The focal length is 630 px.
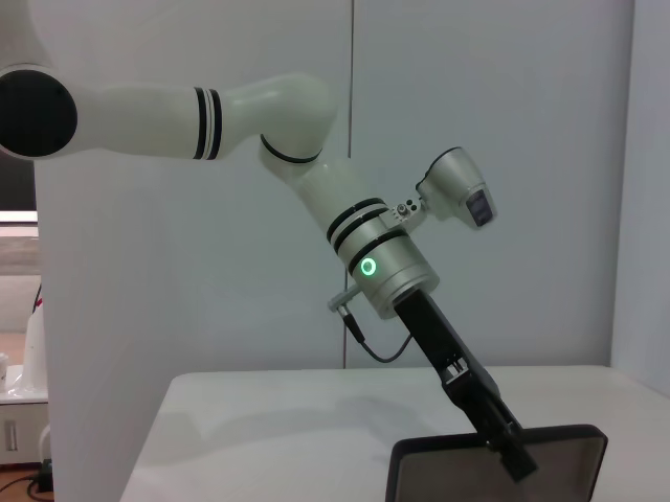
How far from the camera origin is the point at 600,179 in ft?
2.660

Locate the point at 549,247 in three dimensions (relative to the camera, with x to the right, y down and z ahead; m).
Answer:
(0.267, -0.007, 0.822)

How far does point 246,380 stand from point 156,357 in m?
0.115

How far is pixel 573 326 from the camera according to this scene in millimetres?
858

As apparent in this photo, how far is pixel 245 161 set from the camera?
742 millimetres

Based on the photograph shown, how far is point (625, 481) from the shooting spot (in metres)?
0.569

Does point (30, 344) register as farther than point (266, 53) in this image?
Yes

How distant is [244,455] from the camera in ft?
1.918

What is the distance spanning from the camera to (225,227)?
2.486 ft

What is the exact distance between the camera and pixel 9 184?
4680 millimetres

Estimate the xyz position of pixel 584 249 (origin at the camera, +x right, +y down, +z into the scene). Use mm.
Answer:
(316, -4, 831)

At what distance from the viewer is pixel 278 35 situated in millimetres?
708

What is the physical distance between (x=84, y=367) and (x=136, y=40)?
1.268 ft

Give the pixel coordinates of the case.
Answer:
(450, 472)

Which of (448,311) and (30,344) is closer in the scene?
(448,311)

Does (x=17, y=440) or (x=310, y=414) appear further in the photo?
(x=17, y=440)

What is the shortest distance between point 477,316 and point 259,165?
1.123ft

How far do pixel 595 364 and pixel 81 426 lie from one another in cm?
67.8
